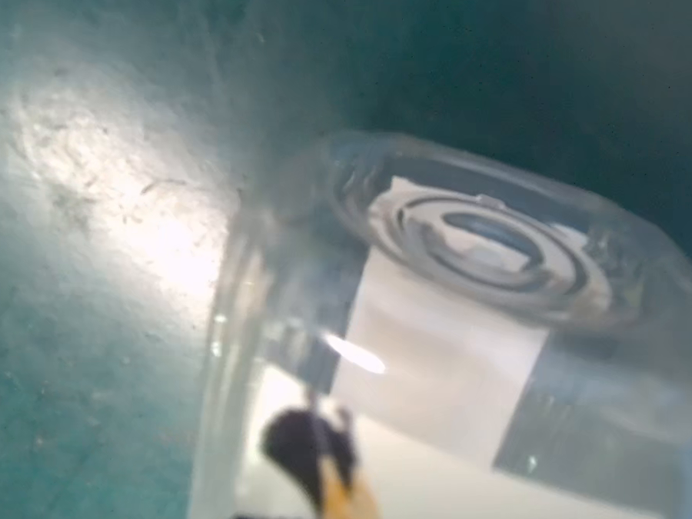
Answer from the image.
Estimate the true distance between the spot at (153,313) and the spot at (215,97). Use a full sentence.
A straight line from the spot at (153,313) to the spot at (215,97) would be 4.8 centimetres long.
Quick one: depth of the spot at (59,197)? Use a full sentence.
The camera is separated from the spot at (59,197) by 10.7 centimetres.
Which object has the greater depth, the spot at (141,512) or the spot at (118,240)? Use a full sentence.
Seen from the camera, of the spot at (141,512) and the spot at (118,240) the further one is the spot at (141,512).
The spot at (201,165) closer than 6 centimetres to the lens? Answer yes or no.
no
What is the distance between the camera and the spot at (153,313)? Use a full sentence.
The spot at (153,313) appears at a camera distance of 11.7 centimetres.
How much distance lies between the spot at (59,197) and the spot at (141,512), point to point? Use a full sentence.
Measured point to point, the spot at (59,197) and the spot at (141,512) are 8.5 centimetres apart.
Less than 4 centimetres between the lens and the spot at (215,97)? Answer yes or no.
no
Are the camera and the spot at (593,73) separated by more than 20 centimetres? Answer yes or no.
no
